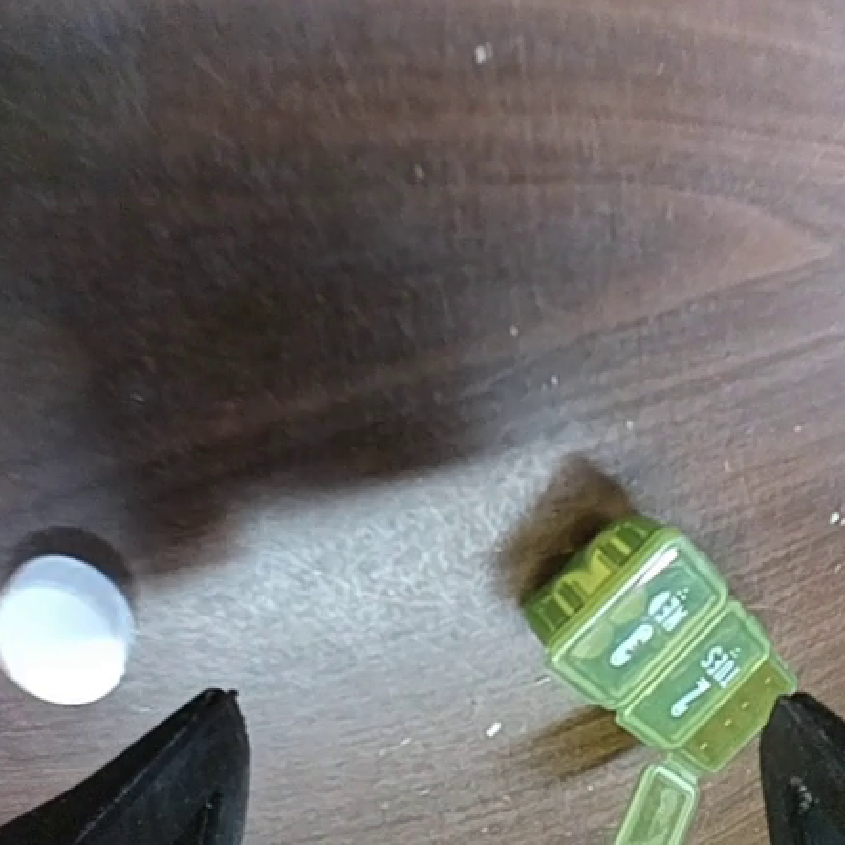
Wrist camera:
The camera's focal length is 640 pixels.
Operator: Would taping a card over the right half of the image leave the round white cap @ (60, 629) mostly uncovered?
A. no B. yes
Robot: B.
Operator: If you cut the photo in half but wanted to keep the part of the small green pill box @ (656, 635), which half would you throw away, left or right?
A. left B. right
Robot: A.
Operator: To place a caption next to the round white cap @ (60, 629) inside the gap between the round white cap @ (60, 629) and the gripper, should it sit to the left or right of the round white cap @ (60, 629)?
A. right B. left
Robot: A.
